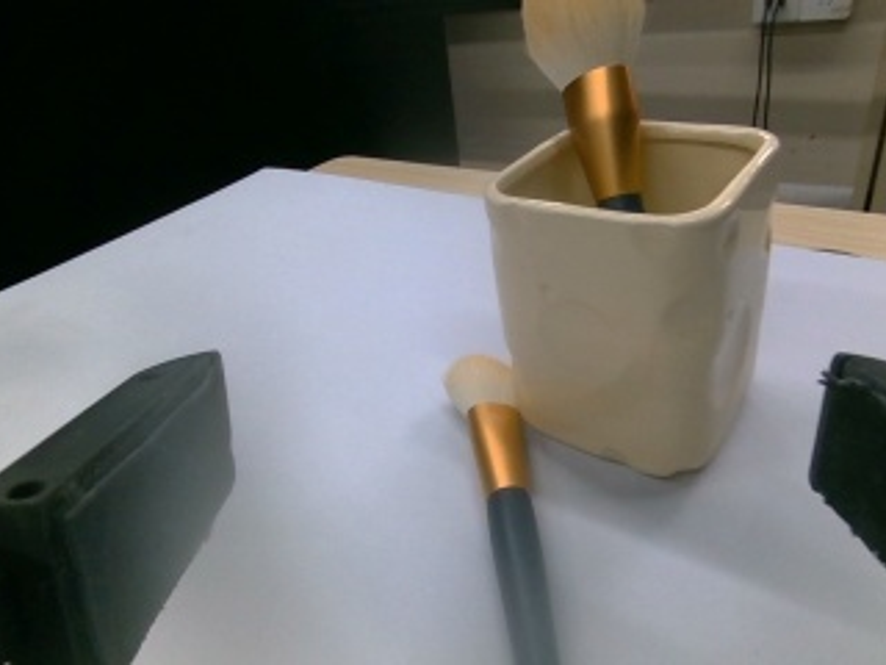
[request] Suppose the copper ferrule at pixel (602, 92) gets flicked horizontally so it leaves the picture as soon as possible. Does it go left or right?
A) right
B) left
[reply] A) right
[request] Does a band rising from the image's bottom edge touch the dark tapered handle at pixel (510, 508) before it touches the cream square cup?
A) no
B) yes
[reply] B) yes
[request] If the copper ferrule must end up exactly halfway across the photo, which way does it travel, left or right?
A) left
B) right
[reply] A) left
